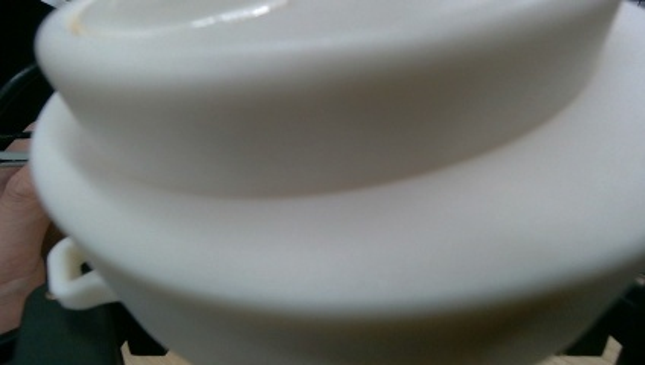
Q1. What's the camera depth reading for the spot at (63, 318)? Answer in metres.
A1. 0.053 m from the camera.

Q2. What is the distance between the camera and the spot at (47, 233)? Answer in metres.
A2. 0.149 m, roughly.

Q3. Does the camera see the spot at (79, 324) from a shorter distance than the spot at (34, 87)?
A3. yes

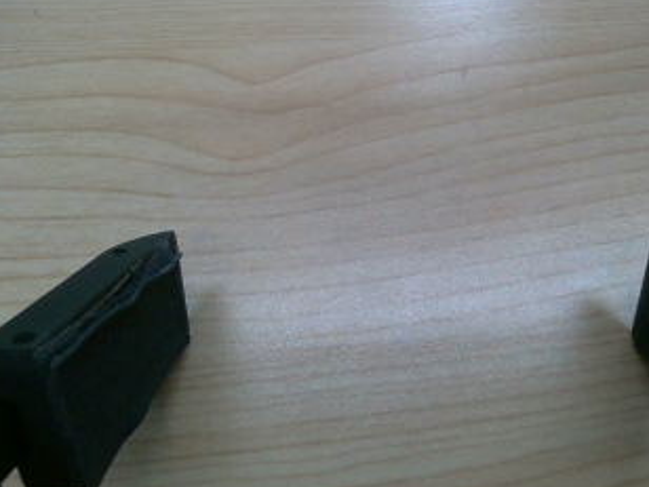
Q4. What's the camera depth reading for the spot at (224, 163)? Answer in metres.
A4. 0.121 m from the camera.

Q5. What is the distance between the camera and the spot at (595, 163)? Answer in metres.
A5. 0.112 m, roughly.

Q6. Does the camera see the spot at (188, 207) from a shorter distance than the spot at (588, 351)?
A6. no

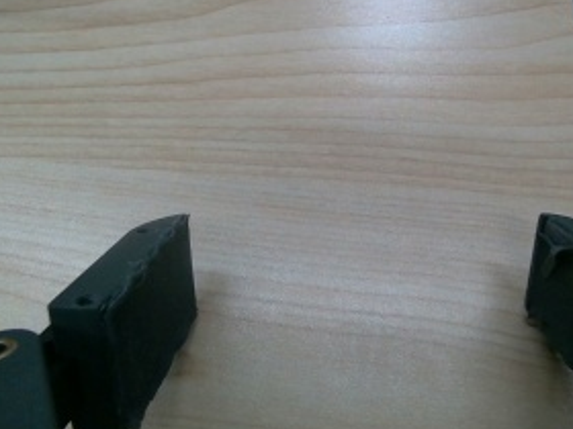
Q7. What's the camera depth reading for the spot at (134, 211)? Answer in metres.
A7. 0.119 m from the camera.

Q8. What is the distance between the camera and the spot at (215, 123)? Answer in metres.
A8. 0.131 m, roughly.

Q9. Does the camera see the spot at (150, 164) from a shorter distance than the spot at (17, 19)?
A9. yes

